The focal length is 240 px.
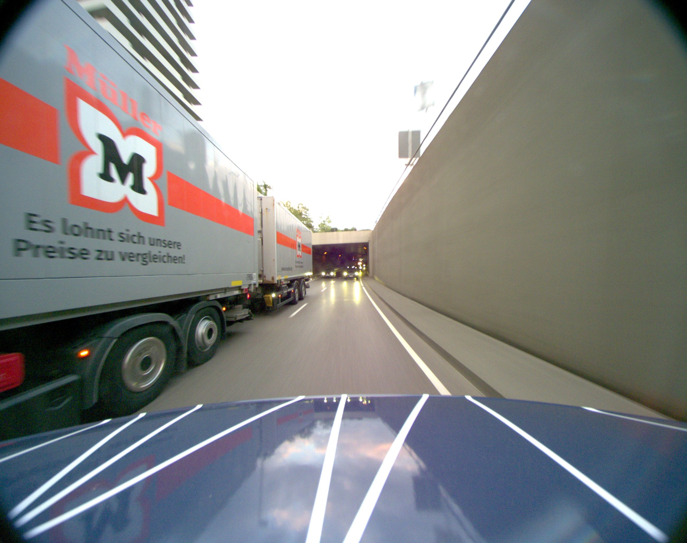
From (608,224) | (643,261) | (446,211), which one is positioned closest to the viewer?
(643,261)

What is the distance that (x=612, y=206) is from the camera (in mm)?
2338

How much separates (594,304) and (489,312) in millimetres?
1863

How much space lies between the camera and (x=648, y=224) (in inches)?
81.3

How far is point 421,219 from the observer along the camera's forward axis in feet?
27.6

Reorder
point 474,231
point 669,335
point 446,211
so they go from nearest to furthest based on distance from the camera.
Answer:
point 669,335 → point 474,231 → point 446,211

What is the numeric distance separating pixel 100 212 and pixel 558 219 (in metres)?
4.95

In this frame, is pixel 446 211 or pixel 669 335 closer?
pixel 669 335

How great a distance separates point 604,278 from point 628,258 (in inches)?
11.1

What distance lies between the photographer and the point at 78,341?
2.43 metres

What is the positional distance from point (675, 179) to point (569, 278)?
3.89 ft

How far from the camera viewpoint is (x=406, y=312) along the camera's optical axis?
334 inches

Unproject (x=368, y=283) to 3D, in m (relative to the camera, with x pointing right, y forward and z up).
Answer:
(2.43, 24.60, -0.89)

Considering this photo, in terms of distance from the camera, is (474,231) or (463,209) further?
(463,209)

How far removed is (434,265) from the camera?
712 cm

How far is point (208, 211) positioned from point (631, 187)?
17.3 ft

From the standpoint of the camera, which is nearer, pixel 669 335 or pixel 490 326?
pixel 669 335

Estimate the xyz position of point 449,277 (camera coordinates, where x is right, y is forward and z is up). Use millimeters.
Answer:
(2621, 6040, -78)

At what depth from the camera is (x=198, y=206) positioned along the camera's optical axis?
384 centimetres

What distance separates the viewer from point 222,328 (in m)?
5.14

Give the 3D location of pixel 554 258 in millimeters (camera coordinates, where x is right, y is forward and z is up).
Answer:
(2571, 2956, 187)

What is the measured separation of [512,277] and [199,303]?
4.98 m

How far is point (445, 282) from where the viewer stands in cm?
626
